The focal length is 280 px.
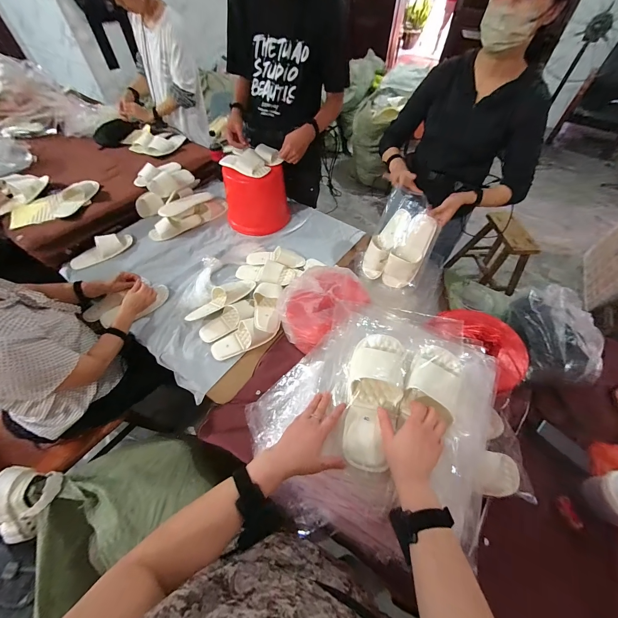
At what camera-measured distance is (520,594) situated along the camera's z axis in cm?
79.7

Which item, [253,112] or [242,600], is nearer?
[242,600]

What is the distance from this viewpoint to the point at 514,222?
6.287 feet

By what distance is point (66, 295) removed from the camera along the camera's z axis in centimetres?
102.8

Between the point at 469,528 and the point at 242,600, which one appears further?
the point at 469,528

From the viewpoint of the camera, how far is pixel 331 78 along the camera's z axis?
3.947ft

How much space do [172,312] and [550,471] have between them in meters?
1.323

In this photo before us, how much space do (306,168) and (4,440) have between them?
1.678 m

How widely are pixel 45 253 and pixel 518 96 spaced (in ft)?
6.004

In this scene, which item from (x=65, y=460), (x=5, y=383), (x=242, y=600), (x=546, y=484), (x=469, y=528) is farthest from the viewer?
(x=65, y=460)

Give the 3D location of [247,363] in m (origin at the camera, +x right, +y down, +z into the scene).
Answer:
(-0.210, 0.188, 0.948)

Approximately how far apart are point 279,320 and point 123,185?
1126 millimetres

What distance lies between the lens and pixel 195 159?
5.155ft

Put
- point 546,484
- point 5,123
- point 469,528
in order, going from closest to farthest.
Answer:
1. point 469,528
2. point 546,484
3. point 5,123

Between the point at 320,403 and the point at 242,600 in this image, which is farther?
the point at 320,403

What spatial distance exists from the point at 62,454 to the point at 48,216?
1034mm

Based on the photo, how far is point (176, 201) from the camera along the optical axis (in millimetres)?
1412

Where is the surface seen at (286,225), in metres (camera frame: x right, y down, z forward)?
(-0.115, -0.423, 1.407)

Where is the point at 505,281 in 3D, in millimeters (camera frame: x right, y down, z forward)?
(1505, -211, 2117)

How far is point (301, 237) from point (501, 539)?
135.2 cm

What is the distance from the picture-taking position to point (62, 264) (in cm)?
121.3

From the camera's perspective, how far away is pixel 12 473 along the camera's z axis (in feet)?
2.258

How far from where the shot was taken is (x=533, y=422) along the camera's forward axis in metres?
0.869
